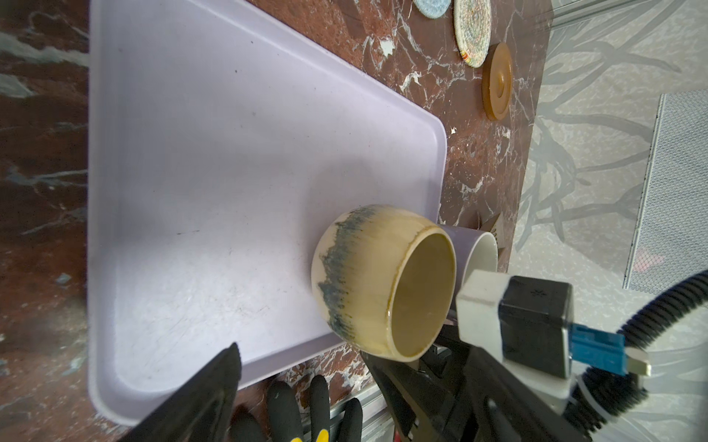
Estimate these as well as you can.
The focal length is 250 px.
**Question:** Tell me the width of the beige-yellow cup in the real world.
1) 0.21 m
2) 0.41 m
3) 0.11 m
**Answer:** 3

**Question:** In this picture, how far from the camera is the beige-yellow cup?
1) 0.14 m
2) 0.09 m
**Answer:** 1

